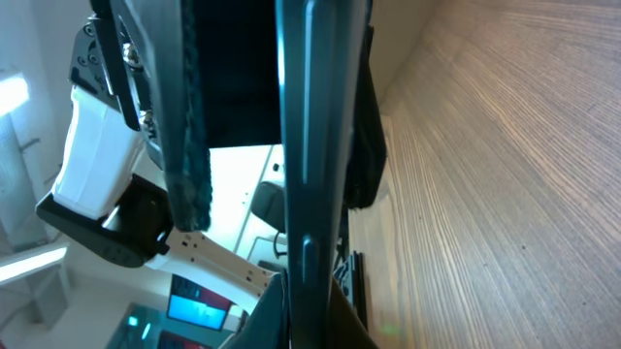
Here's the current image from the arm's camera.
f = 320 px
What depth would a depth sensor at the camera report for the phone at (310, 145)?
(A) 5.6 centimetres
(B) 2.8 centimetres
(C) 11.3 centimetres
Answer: A
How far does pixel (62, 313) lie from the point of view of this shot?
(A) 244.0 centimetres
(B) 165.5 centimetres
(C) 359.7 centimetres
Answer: C
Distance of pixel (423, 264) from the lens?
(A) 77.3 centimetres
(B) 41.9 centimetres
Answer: B
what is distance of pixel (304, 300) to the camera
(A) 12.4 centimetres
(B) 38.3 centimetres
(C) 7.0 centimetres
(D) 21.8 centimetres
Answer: C
